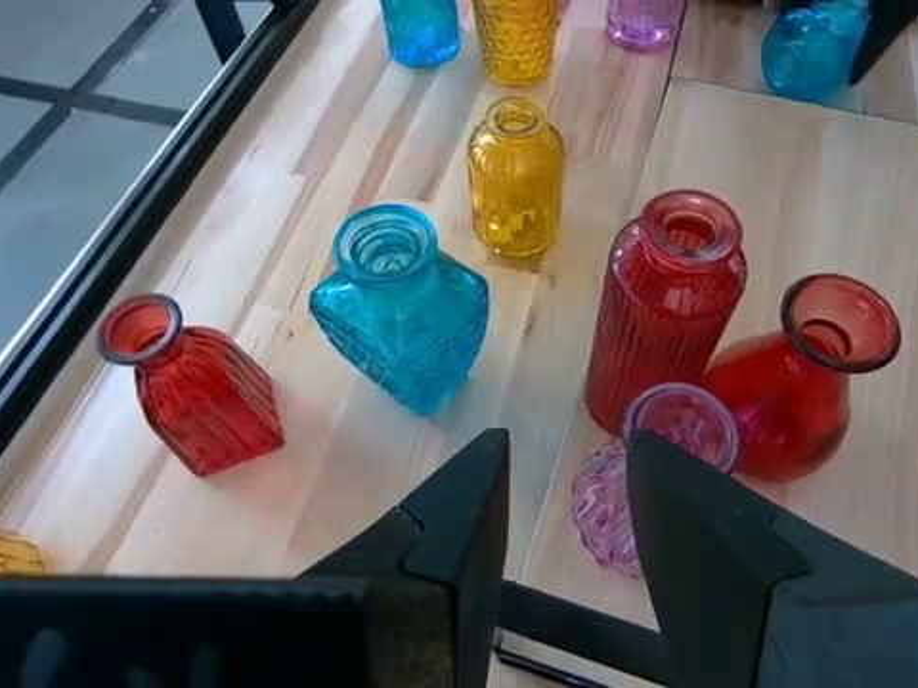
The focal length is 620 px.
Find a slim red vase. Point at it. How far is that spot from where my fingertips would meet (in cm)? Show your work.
Where the fingertips would meet: at (577, 457), depth ≈ 11.0 cm
Slim red vase: at (207, 402), depth ≈ 30.5 cm
Ahead = object depth − fingertip depth = 30.5 − 11.0 = 19.5 cm
Right of the fingertips ≈ -16.5 cm
Down from the fingertips ≈ 0.7 cm
Distance = √(ahead² + right² + down²) = √(19.5² + (-16.5)² + 0.7²) = 25.6 cm
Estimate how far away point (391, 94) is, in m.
0.518
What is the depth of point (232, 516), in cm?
33.8
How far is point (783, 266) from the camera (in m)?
0.368
